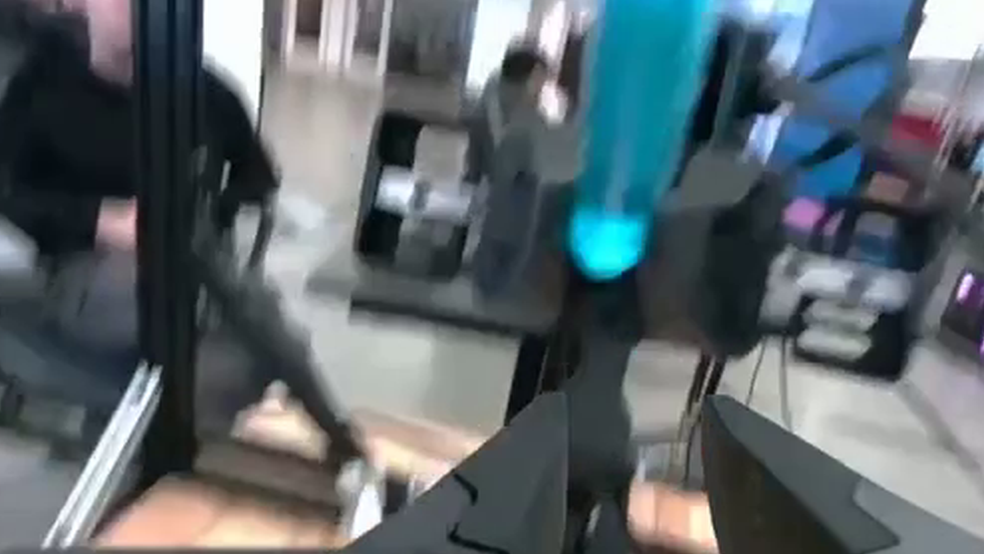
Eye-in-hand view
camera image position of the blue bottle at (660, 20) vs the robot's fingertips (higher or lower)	higher
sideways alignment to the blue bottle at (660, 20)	4 millimetres right
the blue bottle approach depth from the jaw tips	23 millimetres
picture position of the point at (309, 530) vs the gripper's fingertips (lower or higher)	lower
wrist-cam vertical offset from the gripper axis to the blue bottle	63 millimetres up
